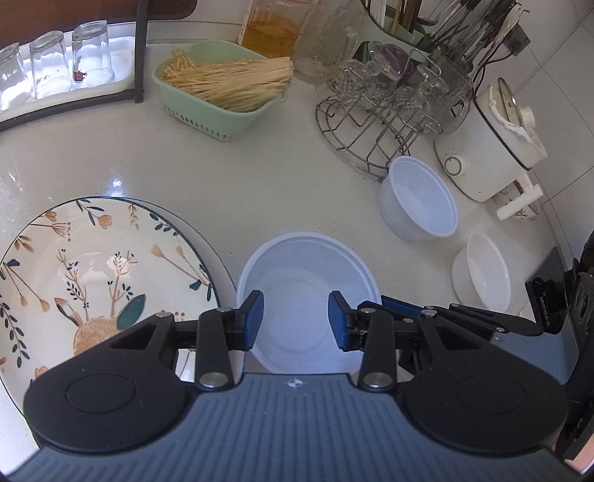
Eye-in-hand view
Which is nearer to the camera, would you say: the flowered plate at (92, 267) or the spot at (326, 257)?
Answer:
flowered plate at (92, 267)
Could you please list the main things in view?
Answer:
Plates, bowls, glasses, a green basket, a wire rack, utensils, a white cooker, and grippers
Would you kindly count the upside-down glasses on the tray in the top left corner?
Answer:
Three glasses
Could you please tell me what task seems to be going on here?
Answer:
The gripper seems to be handling or sorting bowls on a kitchen counter.
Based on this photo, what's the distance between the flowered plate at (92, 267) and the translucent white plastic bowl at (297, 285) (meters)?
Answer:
0.166
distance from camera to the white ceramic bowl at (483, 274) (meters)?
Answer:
0.353
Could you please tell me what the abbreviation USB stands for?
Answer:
Universal Serial Bus
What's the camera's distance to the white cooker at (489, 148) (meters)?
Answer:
0.362
